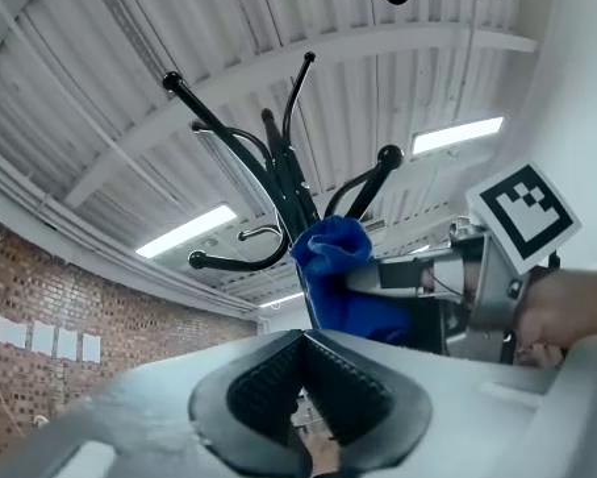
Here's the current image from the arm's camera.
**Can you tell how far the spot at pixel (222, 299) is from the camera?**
approx. 3.994 metres

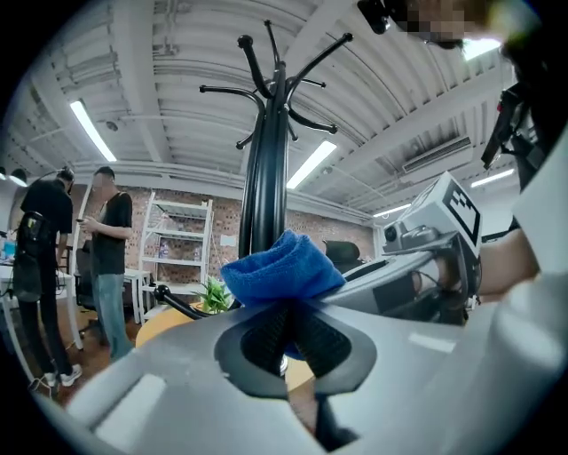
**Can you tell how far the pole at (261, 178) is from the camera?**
approx. 0.150 metres

